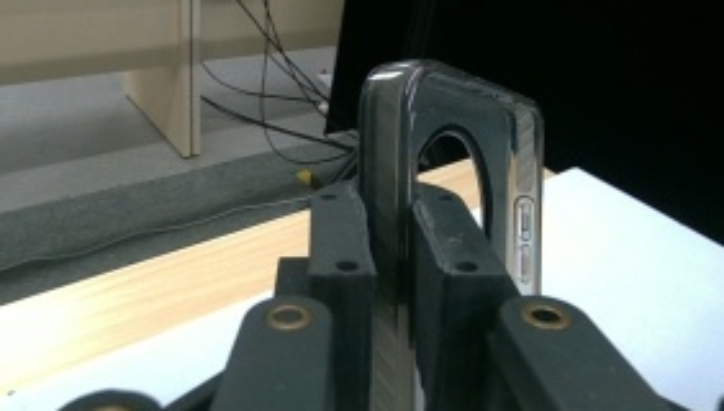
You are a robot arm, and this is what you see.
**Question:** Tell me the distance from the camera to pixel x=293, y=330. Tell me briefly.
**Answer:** About 6.8 centimeters.

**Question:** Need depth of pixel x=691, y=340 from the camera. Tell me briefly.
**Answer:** Approximately 44.6 centimeters.

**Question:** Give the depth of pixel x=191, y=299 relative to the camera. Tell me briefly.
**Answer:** 43.0 centimeters.

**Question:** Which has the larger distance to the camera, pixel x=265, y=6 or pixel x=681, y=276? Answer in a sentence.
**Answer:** Pixel x=265, y=6 is the farther one.

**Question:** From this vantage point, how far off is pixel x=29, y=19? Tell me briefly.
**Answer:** About 130.9 centimeters.

